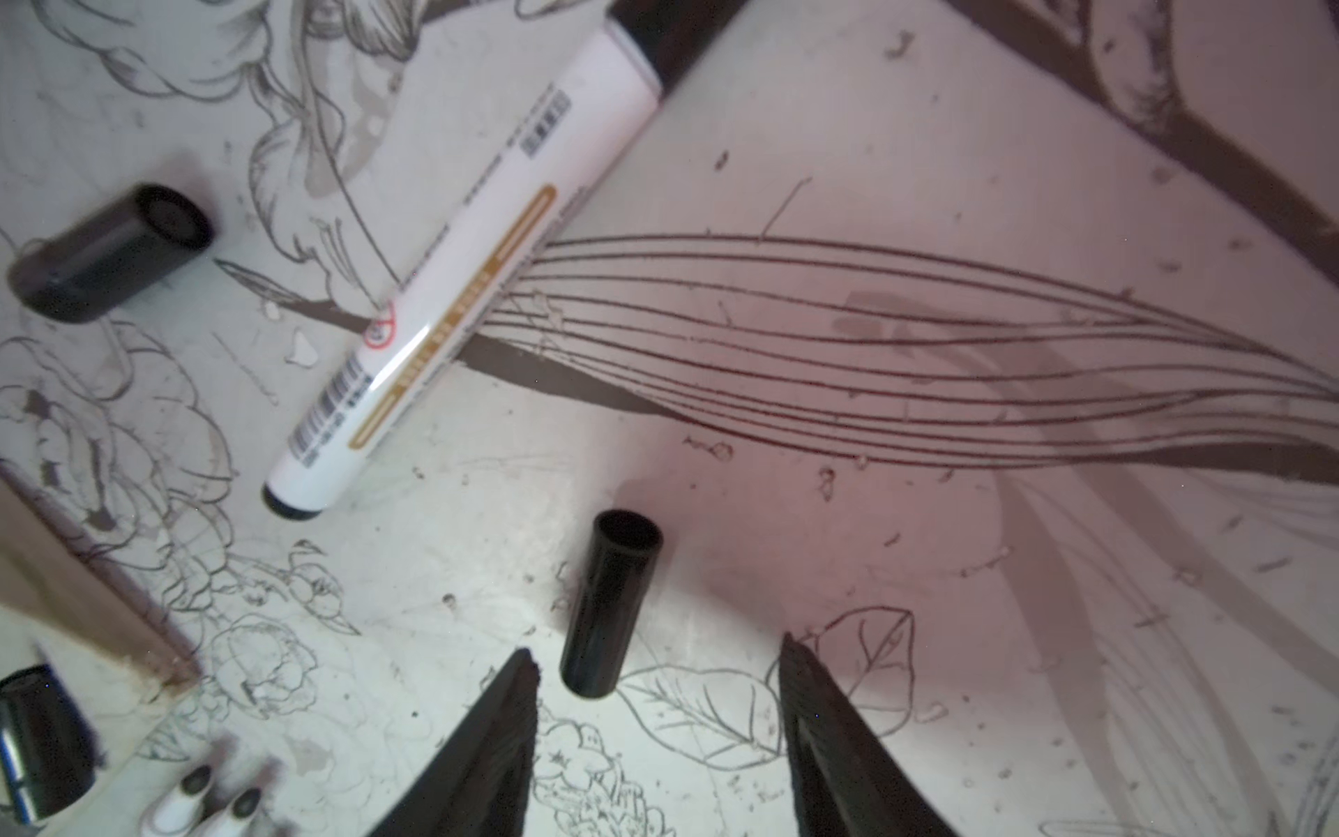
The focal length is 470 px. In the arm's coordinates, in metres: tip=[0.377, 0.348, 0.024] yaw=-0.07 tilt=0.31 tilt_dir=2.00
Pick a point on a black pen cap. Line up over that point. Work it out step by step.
Black pen cap: pixel (625, 538)
Going straight down, the gripper lands at: (657, 644)
Gap right in the image ~ -0.006 m
Gap up in the image ~ 0.026 m
Image right, in the arm's axes = (cos(yaw), sin(yaw)) = (cos(-0.07), sin(-0.07)) = (0.998, -0.070)
Image up, in the arm's axes = (-sin(yaw), cos(yaw)) = (0.070, 0.998)
Move = gap right * image right + gap up * image up = -0.006 * (0.998, -0.070) + 0.026 * (0.070, 0.998) = (-0.004, 0.026) m
Target = tip + move = (0.377, 0.348) + (-0.004, 0.026) = (0.373, 0.374) m
Distance to move = sqrt((-0.004)**2 + 0.026**2) = 0.026 m
Already lined up (within 0.02 m)? 0.026 >= 0.02, so no
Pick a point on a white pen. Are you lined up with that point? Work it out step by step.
White pen: pixel (634, 59)
Going straight down, the gripper lands at: (657, 644)
Gap right in the image ~ -0.002 m
Gap up in the image ~ 0.101 m
Image right, in the arm's axes = (cos(yaw), sin(yaw)) = (cos(-0.07), sin(-0.07)) = (0.998, -0.070)
Image up, in the arm's axes = (-sin(yaw), cos(yaw)) = (0.070, 0.998)
Move = gap right * image right + gap up * image up = -0.002 * (0.998, -0.070) + 0.101 * (0.070, 0.998) = (0.005, 0.101) m
Target = tip + move = (0.377, 0.348) + (0.005, 0.101) = (0.382, 0.449) m
Distance to move = sqrt(0.005**2 + 0.101**2) = 0.101 m
Lined up (within 0.02 m)? 0.101 >= 0.02, so no
